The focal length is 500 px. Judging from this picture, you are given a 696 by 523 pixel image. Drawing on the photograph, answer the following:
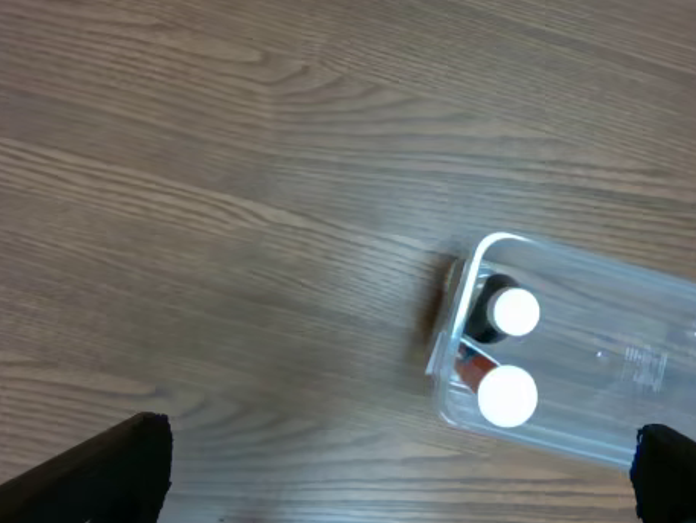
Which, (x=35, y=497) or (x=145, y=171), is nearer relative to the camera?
(x=35, y=497)

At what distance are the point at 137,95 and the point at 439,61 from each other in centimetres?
24.9

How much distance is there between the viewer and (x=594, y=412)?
409 mm

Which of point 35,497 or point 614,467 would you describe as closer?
point 35,497

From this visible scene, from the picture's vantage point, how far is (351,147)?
41.6cm

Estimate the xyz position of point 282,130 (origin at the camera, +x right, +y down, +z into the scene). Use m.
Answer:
(-0.053, -0.108, 0.416)

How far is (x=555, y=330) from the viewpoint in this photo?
1.351 feet

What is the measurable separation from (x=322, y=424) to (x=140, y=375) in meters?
0.148

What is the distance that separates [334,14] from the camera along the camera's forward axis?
16.55 inches

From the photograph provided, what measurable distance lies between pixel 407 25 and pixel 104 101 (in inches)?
10.03

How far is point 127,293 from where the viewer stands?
40.9cm

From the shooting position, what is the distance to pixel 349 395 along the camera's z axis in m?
0.408

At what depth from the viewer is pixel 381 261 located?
412mm

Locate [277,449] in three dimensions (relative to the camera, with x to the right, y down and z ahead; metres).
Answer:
(-0.056, 0.151, 0.405)

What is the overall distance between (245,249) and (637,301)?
34.1 centimetres

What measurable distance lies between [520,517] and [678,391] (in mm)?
181

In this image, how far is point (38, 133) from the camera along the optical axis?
41.4 centimetres

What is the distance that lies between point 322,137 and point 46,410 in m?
0.303

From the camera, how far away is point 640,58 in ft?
1.386

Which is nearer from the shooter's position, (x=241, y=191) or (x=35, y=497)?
(x=35, y=497)

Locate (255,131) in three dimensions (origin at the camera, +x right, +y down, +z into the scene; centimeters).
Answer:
(-7.5, -10.6, 41.5)
